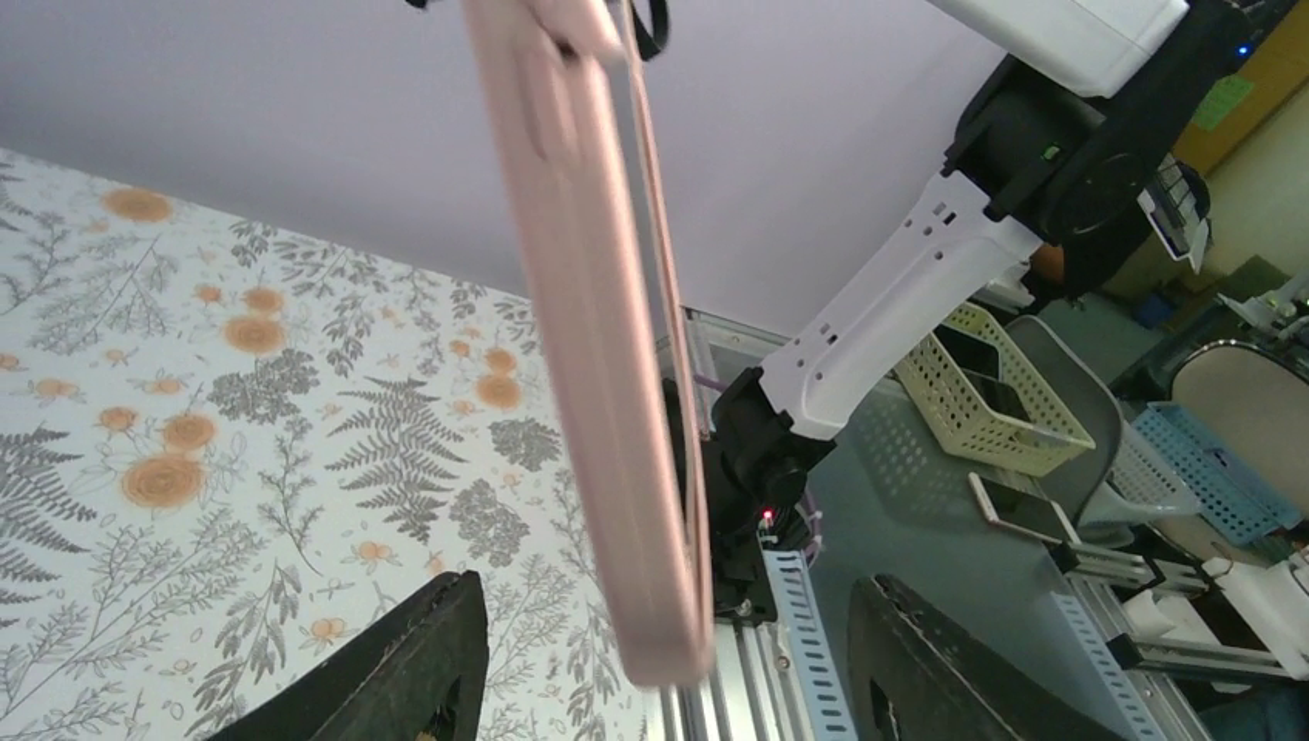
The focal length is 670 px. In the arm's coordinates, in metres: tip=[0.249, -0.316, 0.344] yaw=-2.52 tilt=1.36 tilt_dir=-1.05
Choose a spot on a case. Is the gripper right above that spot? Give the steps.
Case: pixel (593, 307)
Where the gripper would land: (670, 610)
Error right in the image ≈ -0.027 m
Error up in the image ≈ 0.006 m
Image right, in the arm's axes = (cos(yaw), sin(yaw)) = (cos(-2.52), sin(-2.52)) = (-0.813, -0.582)
Image up, in the arm's axes = (-sin(yaw), cos(yaw)) = (0.582, -0.813)
Move = error right × image right + error up × image up = -0.027 × (-0.813, -0.582) + 0.006 × (0.582, -0.813) = (0.025, 0.011) m
New position = tip + move = (0.249, -0.316) + (0.025, 0.011) = (0.274, -0.305) m
Distance to move = √(0.025² + 0.011²) = 0.027 m
Lined up (within 0.02 m)? 0.027 ≥ 0.02, so no
